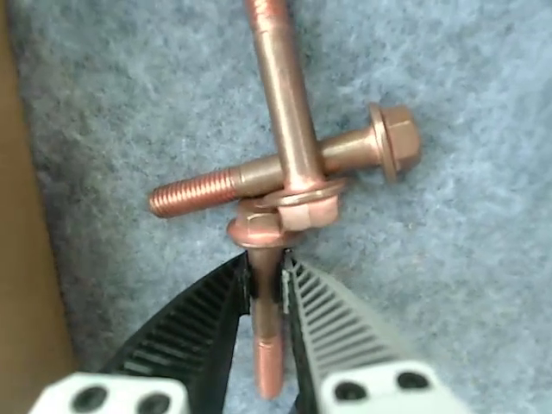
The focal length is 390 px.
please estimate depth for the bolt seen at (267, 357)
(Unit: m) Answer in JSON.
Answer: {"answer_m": 0.127}
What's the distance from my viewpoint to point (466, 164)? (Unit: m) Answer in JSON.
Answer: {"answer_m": 0.107}
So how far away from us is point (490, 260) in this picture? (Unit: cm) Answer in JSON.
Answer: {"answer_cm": 11.7}
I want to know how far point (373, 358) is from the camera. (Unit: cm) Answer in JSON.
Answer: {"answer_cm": 8.2}
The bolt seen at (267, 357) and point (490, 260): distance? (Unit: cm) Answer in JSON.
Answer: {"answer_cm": 7.5}
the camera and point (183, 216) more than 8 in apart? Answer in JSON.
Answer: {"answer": false}
